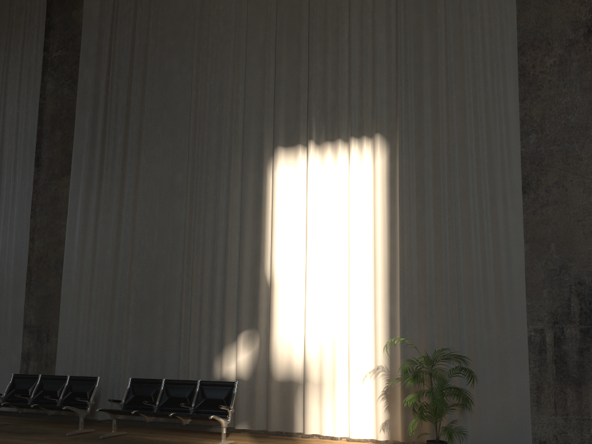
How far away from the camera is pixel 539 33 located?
784 cm

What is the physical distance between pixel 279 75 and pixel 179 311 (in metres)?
4.11

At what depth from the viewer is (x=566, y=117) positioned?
743cm

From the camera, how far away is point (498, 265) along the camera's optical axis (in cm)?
711

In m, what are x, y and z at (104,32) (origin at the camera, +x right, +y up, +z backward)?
(-3.56, 3.49, -10.72)

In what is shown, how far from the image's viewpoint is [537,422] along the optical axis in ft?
21.7

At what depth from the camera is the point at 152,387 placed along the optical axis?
25.4 feet

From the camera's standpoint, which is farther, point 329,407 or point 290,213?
point 290,213

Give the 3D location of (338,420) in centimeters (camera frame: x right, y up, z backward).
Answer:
(60, -277, -736)

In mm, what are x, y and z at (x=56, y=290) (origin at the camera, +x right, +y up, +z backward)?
(-4452, -1275, -10046)

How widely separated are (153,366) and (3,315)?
3.58 meters

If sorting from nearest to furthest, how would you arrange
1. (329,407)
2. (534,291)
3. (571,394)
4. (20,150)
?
1. (571,394)
2. (534,291)
3. (329,407)
4. (20,150)

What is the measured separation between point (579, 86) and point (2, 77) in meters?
10.6

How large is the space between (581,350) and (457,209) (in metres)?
2.40

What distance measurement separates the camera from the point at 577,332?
6.72m

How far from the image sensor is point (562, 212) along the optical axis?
7145 mm

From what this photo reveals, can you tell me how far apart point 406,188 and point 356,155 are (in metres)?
0.93

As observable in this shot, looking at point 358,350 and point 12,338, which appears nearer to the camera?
point 358,350

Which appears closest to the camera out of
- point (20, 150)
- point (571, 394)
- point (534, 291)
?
point (571, 394)

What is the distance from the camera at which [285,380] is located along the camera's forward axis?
7.81 m

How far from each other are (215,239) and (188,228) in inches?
20.8

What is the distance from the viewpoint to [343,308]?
7.79 metres

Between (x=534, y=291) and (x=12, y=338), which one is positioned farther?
(x=12, y=338)
